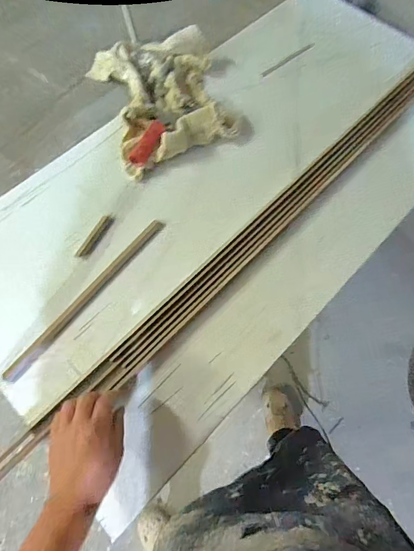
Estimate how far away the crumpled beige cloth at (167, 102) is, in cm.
71.8
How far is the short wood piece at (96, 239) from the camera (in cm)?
62.6
